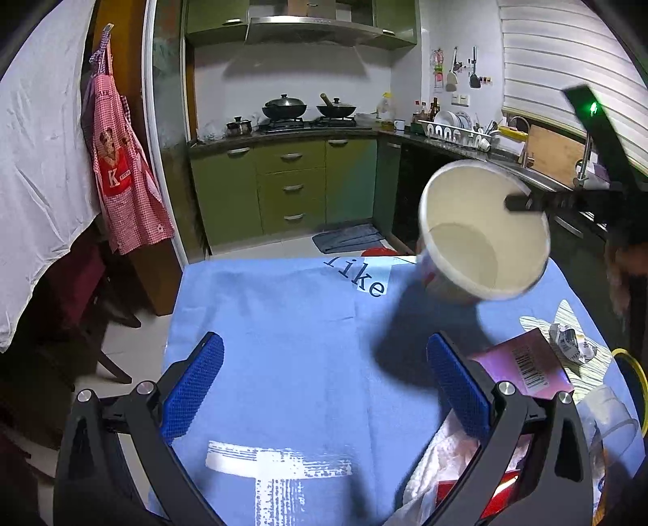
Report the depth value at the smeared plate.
Not in frame

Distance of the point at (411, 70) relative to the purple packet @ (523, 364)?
Approximately 90.6 in

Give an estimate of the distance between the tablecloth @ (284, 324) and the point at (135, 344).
Approximately 50.2 in

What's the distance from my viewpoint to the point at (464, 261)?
Approximately 8.8 in

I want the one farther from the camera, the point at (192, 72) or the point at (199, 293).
The point at (192, 72)

